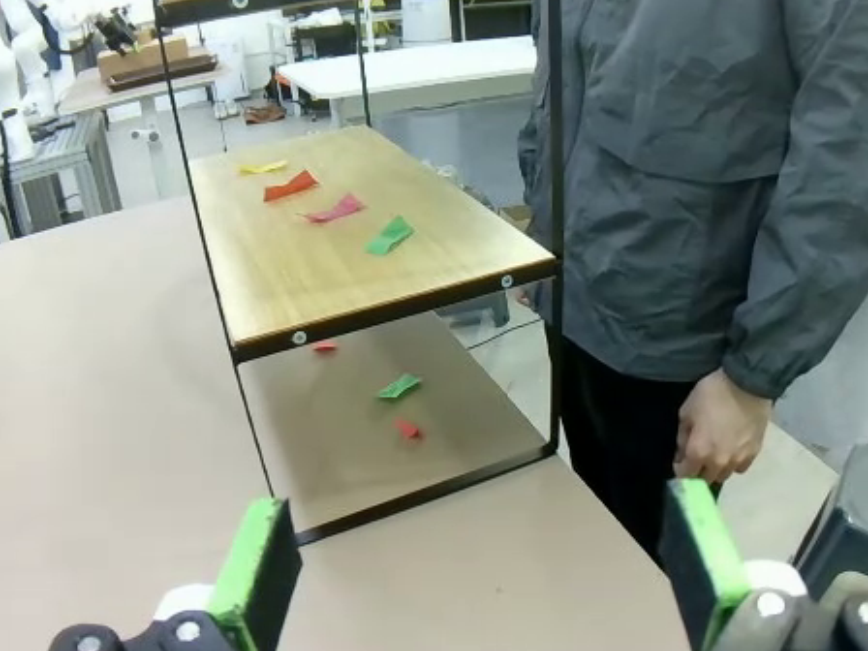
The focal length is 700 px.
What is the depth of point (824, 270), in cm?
44.0
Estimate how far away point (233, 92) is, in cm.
595.5
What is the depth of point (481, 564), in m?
0.427
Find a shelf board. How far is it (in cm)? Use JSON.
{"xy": [291, 278], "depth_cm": 43.4}
